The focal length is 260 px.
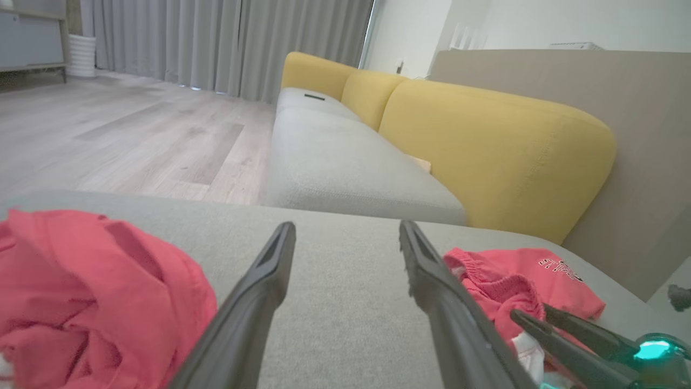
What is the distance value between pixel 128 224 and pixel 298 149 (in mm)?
651

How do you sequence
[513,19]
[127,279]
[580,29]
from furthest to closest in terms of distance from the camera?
[513,19] > [580,29] > [127,279]

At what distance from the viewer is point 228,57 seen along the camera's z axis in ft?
10.245

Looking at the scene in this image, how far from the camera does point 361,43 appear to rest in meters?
3.365

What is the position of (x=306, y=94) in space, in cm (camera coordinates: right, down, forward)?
(-29.7, -86.0, 202.9)

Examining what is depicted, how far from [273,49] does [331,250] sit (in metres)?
3.574

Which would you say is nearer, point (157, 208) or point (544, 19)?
point (157, 208)

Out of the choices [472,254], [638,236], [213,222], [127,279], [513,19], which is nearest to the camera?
[127,279]

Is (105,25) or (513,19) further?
(105,25)

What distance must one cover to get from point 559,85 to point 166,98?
2897mm

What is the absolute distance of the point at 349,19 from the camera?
3207 millimetres

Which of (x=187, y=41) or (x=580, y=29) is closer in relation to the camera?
(x=580, y=29)

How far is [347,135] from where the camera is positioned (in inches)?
41.96

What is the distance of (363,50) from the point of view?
341.0cm

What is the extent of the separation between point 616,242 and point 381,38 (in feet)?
9.261

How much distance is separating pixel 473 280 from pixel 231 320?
26.7cm

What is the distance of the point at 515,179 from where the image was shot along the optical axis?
0.713 metres

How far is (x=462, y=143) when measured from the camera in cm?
91.2

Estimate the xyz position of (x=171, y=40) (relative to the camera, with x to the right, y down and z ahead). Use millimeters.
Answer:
(-1980, -1896, 2917)

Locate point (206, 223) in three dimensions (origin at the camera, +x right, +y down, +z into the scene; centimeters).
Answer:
(-18.3, 2.3, 34.6)

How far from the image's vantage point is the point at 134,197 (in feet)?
1.230

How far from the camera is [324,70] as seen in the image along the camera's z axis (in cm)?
261.0

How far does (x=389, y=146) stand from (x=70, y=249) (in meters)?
1.098
